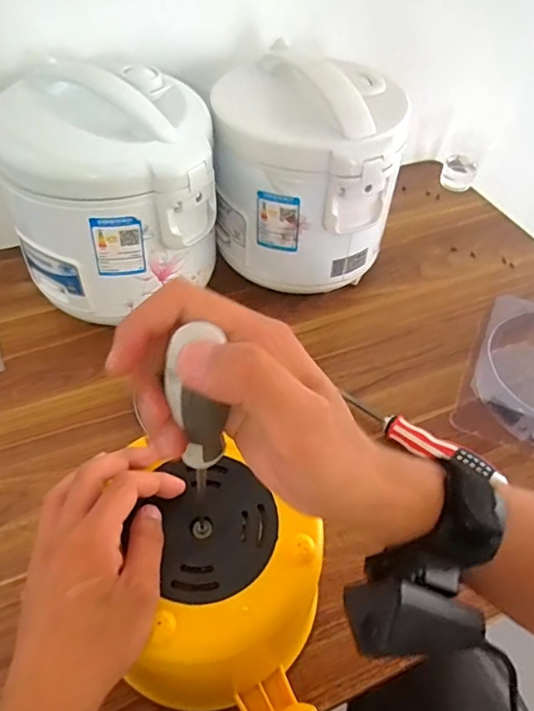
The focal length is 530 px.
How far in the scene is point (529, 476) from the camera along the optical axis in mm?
494

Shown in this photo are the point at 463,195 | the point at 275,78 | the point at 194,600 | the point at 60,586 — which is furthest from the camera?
the point at 463,195

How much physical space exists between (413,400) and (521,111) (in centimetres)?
89.3

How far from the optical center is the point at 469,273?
27.36 inches

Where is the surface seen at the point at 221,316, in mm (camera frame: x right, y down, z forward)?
(-18, -15, 209)

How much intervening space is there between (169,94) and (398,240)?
0.356 meters

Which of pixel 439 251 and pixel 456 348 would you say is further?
pixel 439 251

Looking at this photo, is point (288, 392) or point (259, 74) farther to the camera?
point (259, 74)

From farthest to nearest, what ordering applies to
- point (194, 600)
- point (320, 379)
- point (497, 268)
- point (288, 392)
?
1. point (497, 268)
2. point (194, 600)
3. point (320, 379)
4. point (288, 392)

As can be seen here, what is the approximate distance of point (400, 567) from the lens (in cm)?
24.9

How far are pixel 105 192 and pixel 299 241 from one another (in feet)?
0.665

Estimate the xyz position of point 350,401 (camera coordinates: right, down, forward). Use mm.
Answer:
(83, 46, 533)

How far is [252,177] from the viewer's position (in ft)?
1.736

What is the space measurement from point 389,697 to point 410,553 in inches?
14.94

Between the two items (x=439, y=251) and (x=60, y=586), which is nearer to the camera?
(x=60, y=586)

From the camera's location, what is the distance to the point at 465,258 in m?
0.714

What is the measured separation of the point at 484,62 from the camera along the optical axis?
1.059m

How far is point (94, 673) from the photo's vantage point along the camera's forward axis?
257 mm

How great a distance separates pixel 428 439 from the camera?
1.599ft

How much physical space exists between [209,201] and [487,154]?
0.949m

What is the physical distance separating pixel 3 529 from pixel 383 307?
18.11 inches

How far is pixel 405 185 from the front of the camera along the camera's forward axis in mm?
841

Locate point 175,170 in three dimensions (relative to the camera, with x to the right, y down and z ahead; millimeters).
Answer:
(-80, -161, 463)
